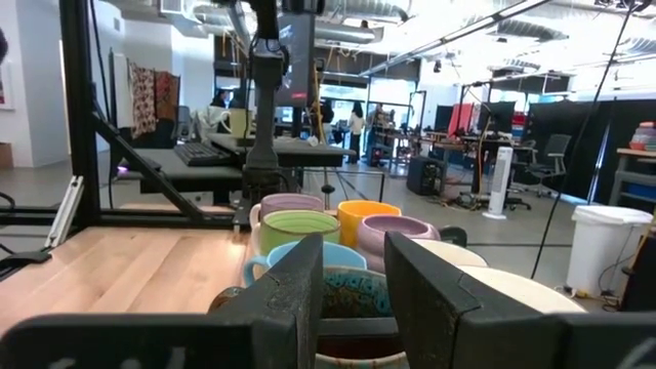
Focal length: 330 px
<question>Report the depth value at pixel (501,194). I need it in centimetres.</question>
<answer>437.9 centimetres</answer>
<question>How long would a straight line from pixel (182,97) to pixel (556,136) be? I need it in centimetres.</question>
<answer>584.6 centimetres</answer>
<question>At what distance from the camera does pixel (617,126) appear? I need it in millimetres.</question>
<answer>4344 millimetres</answer>
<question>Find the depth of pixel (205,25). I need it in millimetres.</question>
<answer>5366 millimetres</answer>
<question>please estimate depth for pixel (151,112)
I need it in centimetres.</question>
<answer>523.0 centimetres</answer>
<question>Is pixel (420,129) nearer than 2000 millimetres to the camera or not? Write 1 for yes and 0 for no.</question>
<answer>0</answer>
